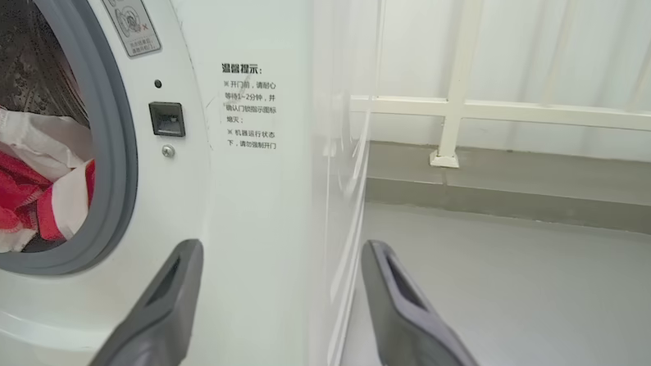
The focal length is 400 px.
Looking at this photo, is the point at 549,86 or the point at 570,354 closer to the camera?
the point at 570,354

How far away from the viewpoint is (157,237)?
30.8 centimetres

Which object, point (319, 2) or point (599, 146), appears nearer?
point (319, 2)

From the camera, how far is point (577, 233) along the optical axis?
1.068 meters

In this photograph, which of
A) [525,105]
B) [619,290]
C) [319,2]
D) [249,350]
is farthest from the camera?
[525,105]

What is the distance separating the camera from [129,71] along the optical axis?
0.251 m

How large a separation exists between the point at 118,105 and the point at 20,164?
157 mm

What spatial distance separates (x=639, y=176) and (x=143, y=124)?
1.337 metres

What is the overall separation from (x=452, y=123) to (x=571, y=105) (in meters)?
0.315

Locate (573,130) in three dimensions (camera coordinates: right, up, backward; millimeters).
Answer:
(708, 148, -1269)

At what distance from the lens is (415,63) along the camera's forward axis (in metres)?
1.223

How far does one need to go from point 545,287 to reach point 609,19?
0.701 metres

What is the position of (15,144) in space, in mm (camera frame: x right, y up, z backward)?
(-261, 34, -307)

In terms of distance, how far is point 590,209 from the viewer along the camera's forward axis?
1.081 m

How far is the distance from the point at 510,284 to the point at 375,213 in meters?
0.380

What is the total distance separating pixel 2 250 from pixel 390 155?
1087mm

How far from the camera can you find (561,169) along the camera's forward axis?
122.1 cm

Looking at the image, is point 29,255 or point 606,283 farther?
point 606,283

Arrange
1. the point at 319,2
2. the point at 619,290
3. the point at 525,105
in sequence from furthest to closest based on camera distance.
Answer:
the point at 525,105 → the point at 619,290 → the point at 319,2

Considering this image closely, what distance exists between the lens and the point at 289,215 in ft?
0.827

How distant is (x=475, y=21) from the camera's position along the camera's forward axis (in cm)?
107.6

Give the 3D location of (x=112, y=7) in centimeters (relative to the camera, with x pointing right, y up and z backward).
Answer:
(-12.8, 10.6, -23.4)

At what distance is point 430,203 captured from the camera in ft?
3.777
